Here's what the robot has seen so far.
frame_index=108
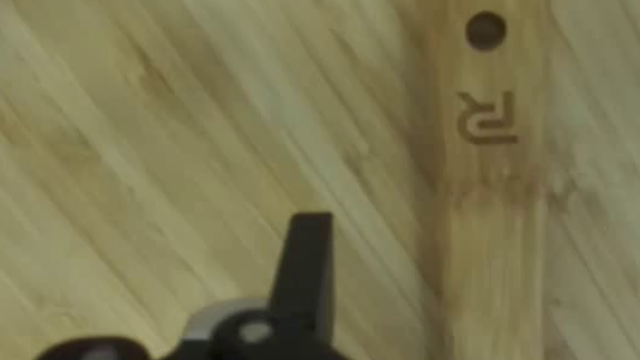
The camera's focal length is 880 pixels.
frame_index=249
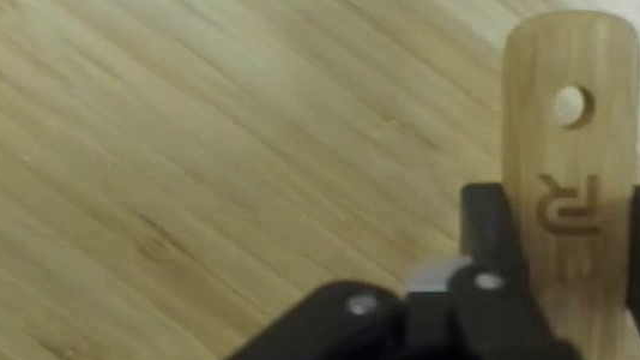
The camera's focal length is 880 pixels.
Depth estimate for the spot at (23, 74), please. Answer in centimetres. 21.7 centimeters
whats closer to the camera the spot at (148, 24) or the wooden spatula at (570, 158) the wooden spatula at (570, 158)
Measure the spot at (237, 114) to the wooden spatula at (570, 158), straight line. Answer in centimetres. 9.0 centimeters
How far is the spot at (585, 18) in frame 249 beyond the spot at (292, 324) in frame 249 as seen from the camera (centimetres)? 3.1 centimeters
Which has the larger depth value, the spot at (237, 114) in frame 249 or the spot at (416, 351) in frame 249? the spot at (237, 114) in frame 249
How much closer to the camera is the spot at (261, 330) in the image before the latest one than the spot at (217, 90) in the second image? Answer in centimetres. 9.9 centimeters
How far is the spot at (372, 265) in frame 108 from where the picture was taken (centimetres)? 20.7 centimeters
